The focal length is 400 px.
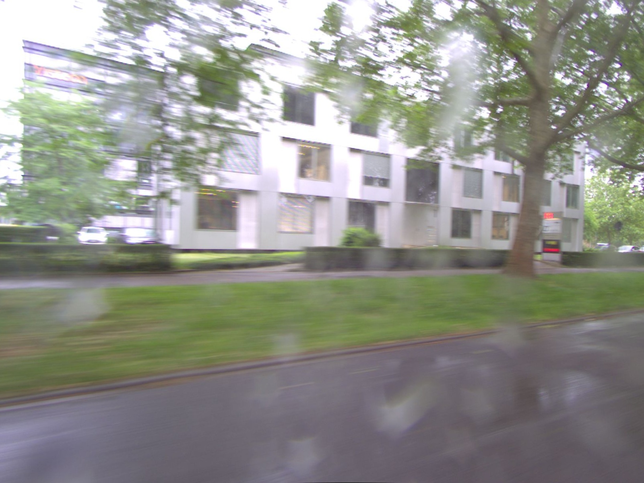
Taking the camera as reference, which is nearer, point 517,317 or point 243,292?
point 517,317

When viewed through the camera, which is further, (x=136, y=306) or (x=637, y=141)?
(x=637, y=141)

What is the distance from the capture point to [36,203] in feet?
106

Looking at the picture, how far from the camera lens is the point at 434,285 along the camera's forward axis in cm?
1029

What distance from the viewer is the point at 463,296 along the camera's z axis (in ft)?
29.9

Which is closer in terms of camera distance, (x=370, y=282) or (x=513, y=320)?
(x=513, y=320)

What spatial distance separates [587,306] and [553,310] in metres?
1.30

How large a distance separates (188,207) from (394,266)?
1310 centimetres

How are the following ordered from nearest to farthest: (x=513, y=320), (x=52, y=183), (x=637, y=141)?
(x=513, y=320) → (x=637, y=141) → (x=52, y=183)

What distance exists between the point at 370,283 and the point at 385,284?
0.45m

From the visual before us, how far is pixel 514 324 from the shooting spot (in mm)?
7512

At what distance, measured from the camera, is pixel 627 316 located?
7.83m

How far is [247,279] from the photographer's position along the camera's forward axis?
33.2 feet

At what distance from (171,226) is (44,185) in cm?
1477

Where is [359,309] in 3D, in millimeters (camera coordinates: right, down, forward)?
(723, 1240, 7498)

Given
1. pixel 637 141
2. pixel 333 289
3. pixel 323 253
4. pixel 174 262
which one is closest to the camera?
pixel 333 289

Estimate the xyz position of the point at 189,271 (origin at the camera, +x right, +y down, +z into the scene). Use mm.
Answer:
(-3805, 837, 11762)

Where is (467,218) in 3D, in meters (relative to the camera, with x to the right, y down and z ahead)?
(12.63, -1.94, 33.47)

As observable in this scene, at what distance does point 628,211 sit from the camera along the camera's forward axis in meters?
60.1

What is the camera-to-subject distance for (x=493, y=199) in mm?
34972

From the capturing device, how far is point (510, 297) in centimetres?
922

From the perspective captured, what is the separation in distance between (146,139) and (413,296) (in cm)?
1292

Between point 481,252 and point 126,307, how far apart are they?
682 inches
